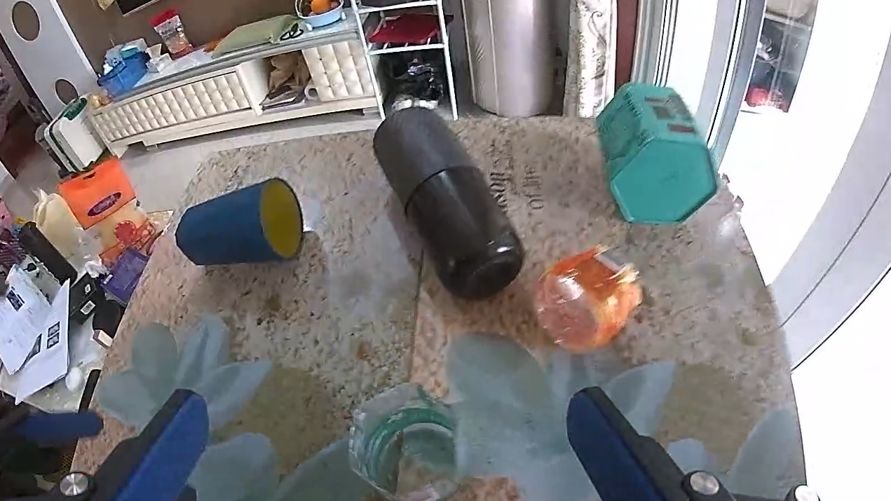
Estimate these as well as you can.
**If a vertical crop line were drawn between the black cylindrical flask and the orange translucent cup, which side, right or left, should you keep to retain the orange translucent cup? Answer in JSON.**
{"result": "right"}

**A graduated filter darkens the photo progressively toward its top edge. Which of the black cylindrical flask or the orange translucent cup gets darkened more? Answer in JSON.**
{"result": "the black cylindrical flask"}

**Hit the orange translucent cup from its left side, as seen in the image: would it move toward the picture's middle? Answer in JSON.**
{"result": "no"}

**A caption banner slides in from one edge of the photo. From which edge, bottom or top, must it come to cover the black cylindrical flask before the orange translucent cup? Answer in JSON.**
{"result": "top"}

